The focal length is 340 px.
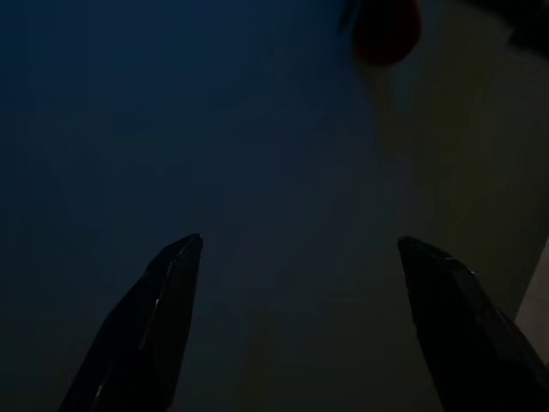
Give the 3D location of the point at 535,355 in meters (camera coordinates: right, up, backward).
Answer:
(0.048, -0.028, -0.063)

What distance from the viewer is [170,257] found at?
87 mm

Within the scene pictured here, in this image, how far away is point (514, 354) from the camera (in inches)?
2.46

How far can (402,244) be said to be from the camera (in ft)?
0.34

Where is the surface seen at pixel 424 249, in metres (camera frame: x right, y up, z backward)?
(0.042, -0.012, -0.095)

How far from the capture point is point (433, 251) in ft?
0.30

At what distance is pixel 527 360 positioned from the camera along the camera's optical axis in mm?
62

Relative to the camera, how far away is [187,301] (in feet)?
0.30

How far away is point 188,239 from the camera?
0.331ft

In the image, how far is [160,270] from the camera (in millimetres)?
81

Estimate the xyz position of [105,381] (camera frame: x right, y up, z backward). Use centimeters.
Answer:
(-3.0, -3.1, -6.0)

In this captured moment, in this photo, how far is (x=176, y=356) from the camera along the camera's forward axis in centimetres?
8.2
